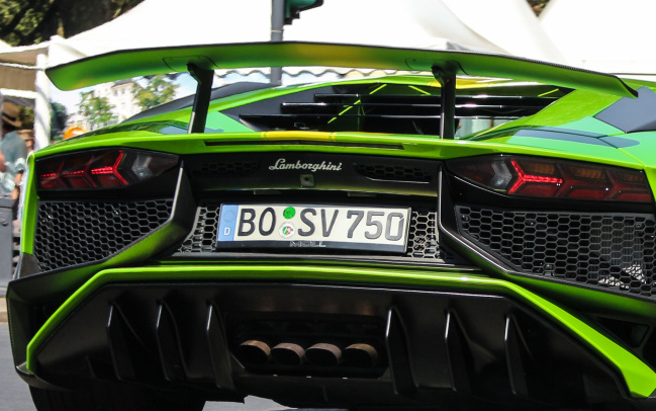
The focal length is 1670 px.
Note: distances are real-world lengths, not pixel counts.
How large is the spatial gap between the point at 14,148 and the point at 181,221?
11050 mm

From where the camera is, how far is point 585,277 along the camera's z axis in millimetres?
4596

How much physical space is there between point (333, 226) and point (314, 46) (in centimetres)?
51

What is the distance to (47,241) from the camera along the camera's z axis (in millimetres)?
5228

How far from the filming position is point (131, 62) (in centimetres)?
514

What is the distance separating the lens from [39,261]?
5.25 metres

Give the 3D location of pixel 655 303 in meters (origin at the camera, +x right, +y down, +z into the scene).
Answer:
(0.90, 0.27, 4.56)

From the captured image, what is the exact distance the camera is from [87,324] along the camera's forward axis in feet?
16.2

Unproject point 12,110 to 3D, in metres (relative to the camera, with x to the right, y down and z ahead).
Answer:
(-2.98, -0.90, 16.00)

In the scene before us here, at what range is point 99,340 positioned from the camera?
4.94 meters

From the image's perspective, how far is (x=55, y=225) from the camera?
5206mm

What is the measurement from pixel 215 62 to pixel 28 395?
2968mm

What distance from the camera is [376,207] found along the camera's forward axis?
4697 mm

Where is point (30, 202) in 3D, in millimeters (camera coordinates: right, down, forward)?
(-937, -9, 5335)

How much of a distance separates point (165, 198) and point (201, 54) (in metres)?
0.45

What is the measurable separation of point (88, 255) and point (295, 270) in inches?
30.4

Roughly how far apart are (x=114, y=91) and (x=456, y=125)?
40.1 feet

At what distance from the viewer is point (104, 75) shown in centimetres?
519
